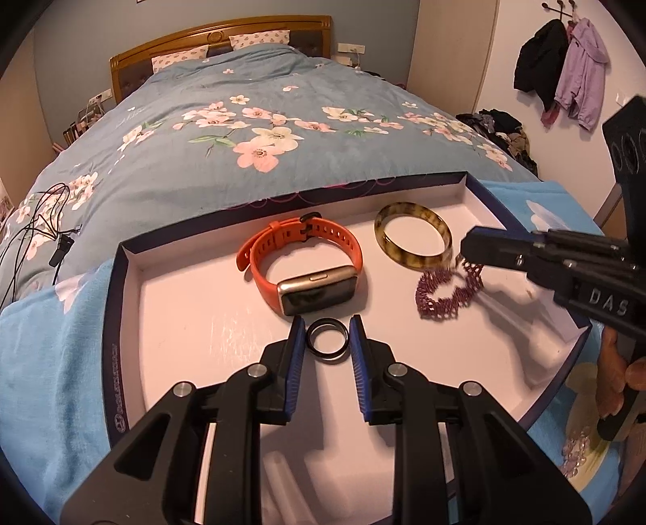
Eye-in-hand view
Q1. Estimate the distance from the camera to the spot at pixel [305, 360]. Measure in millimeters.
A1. 122

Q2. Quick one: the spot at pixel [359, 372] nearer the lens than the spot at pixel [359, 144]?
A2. yep

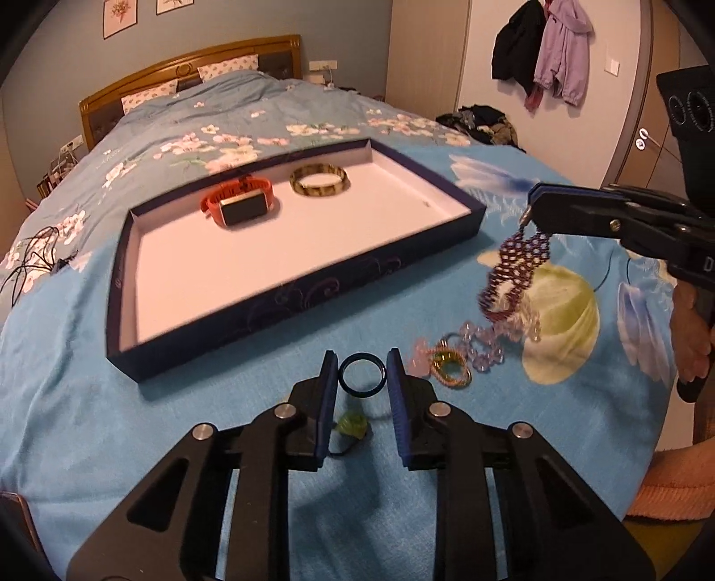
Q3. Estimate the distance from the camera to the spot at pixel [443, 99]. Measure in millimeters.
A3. 1680

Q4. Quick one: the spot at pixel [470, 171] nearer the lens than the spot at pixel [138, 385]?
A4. nope

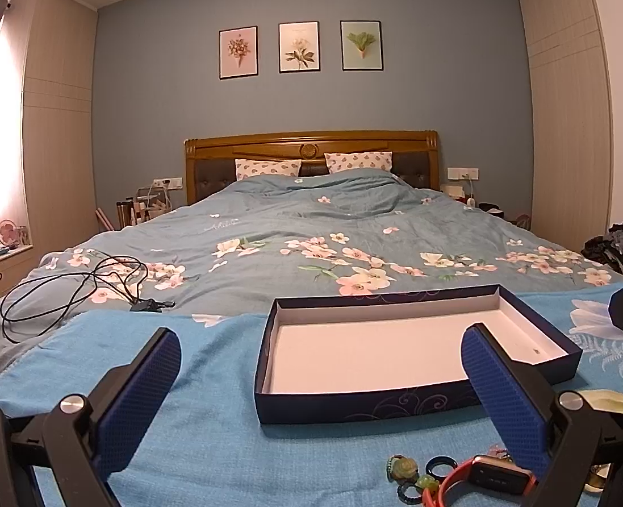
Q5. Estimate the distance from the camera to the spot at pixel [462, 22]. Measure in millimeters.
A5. 2059

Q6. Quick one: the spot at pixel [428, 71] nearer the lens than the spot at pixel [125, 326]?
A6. nope

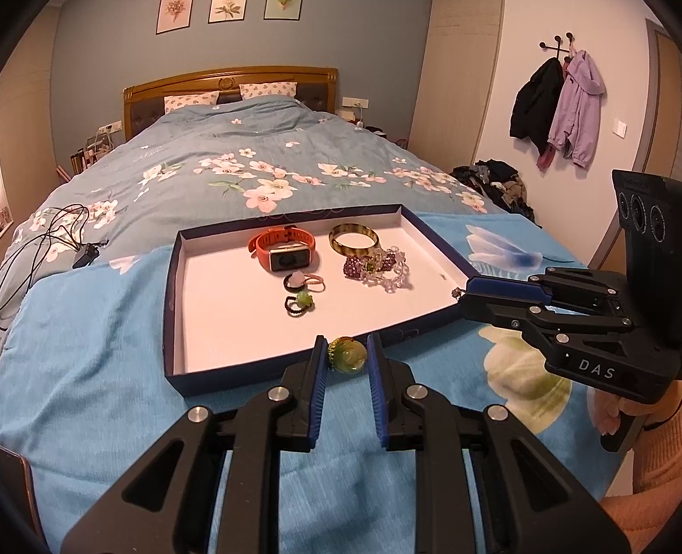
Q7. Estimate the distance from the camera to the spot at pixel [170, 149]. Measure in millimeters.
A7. 765

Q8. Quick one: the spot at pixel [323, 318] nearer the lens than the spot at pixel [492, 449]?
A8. nope

